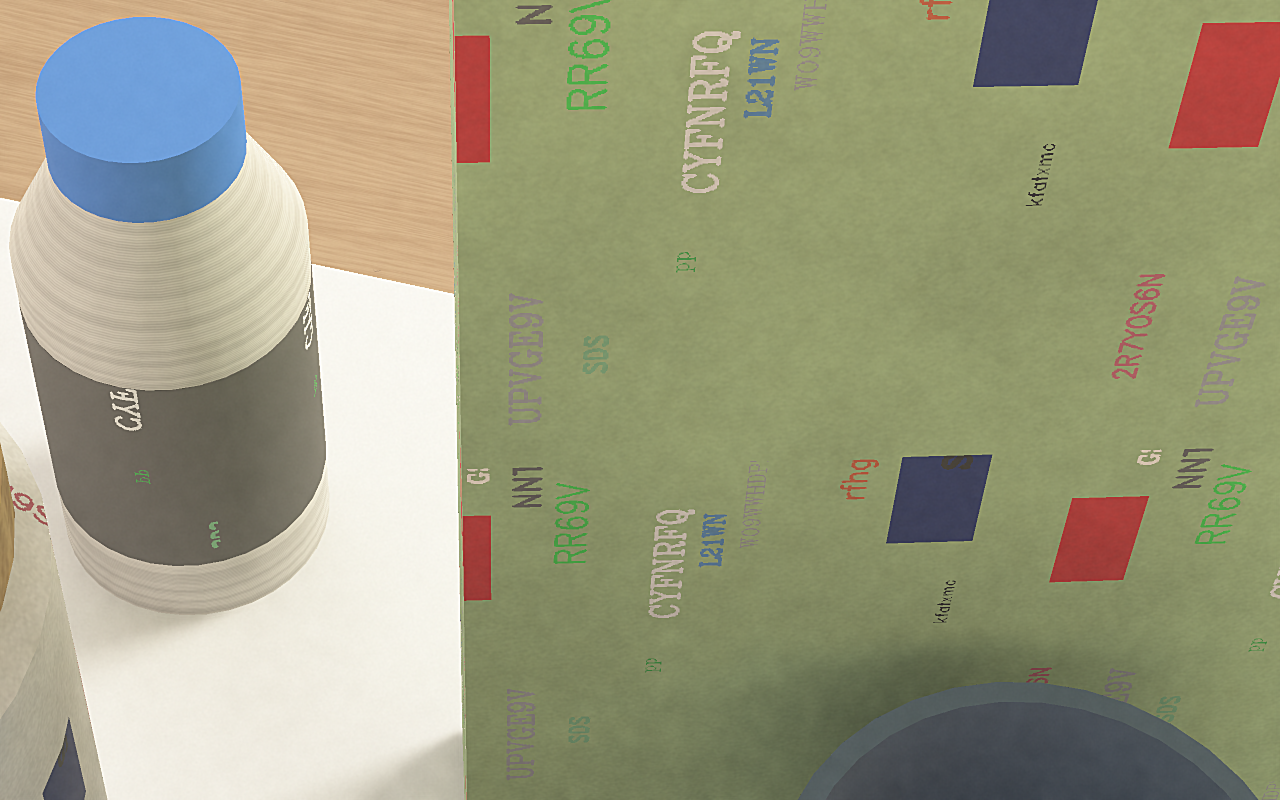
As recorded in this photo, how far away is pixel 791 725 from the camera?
381 millimetres

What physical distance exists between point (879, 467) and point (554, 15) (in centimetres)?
8.6

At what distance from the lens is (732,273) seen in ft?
1.00

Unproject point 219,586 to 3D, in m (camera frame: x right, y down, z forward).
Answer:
(-0.072, 0.032, 0.477)

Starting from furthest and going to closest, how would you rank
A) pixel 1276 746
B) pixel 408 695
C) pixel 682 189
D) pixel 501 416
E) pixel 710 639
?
1. pixel 408 695
2. pixel 1276 746
3. pixel 710 639
4. pixel 501 416
5. pixel 682 189

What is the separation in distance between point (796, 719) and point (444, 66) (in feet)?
4.39

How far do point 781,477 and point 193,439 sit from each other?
139 millimetres

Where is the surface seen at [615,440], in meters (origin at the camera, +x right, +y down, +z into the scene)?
(-0.003, 0.005, 0.328)

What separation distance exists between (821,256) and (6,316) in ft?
0.84

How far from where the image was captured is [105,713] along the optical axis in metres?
0.47

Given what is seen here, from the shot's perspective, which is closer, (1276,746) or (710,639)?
(710,639)

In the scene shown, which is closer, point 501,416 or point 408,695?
point 501,416

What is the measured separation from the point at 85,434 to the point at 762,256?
17.7 centimetres

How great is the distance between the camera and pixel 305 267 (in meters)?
0.44

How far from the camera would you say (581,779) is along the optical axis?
1.277 feet

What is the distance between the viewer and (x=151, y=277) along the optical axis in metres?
0.42

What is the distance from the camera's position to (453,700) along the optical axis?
18.66 inches

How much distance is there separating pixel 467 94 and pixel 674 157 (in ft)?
0.08

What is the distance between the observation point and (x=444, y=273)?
158.8cm

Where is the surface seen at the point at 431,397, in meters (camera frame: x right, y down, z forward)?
(-0.038, 0.000, 0.514)

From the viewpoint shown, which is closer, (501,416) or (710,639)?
(501,416)

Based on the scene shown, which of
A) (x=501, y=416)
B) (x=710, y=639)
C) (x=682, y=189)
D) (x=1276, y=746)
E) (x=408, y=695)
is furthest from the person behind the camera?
(x=408, y=695)

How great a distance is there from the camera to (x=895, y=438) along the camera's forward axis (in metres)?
0.33
